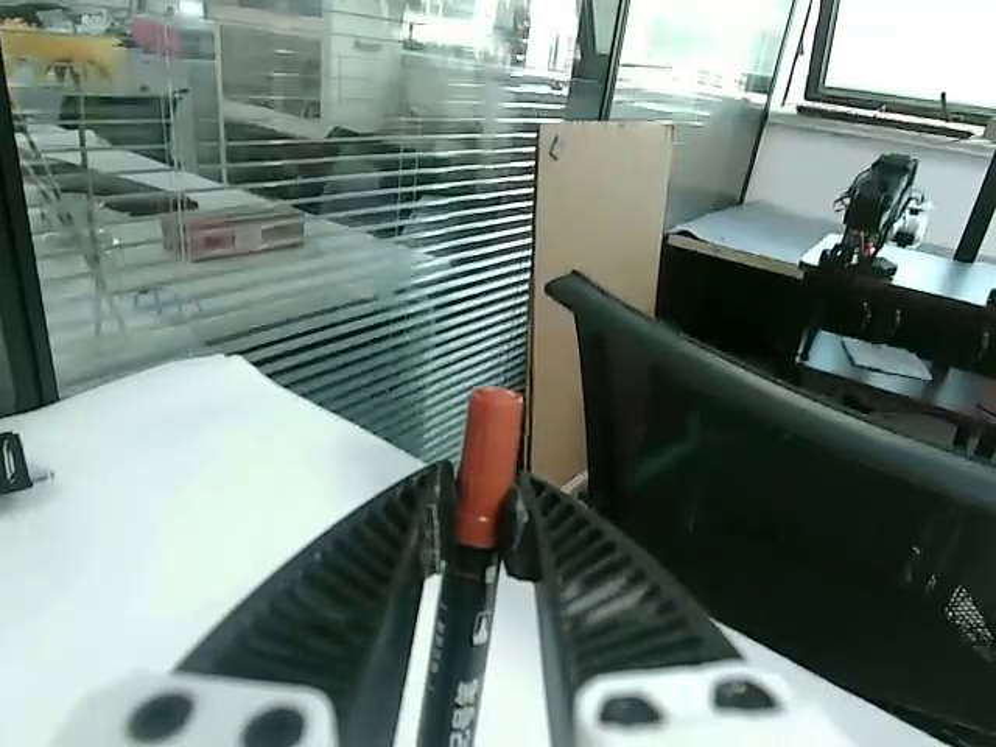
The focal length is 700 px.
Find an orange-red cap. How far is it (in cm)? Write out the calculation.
Position in the image: (490, 438)
Opposite edges: (476, 548), (500, 387)
Size in the image = √((500 - 476)² + (548 - 387)²) = 163 px
Actual size ≈ 3.1 cm
Distance from the camera = focal length × actual size / size in the image = 700 × 3.1 / 163 = 13.3 cm
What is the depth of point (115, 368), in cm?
67.8
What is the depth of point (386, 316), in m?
0.98
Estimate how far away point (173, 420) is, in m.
0.58
